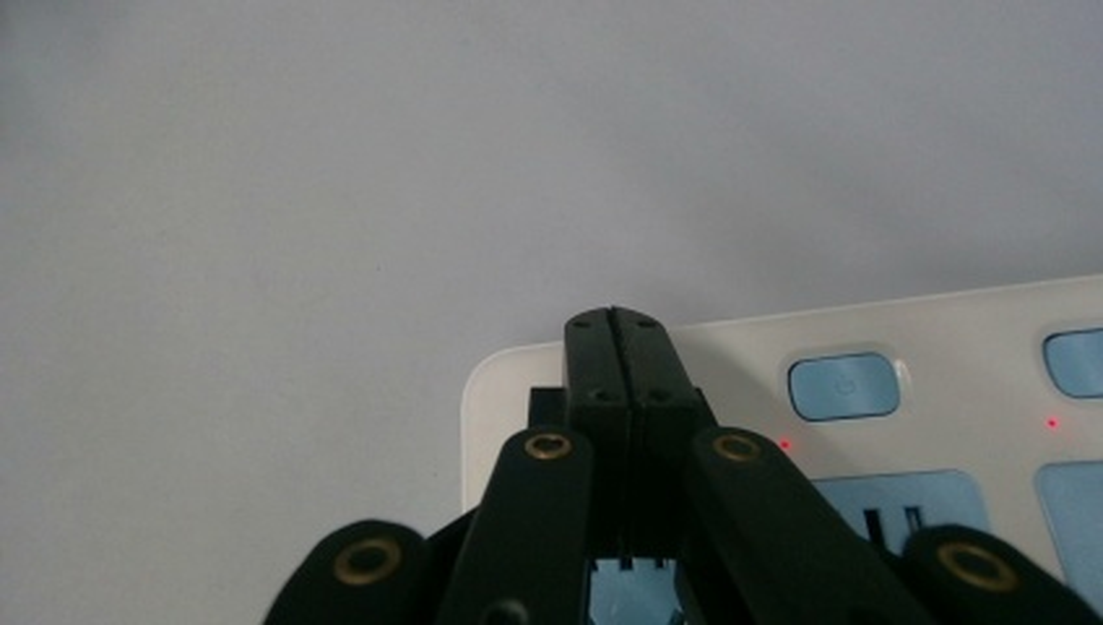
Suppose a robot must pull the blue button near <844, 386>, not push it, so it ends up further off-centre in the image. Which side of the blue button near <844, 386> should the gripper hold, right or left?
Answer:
Right
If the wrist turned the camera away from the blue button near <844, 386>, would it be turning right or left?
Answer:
Left
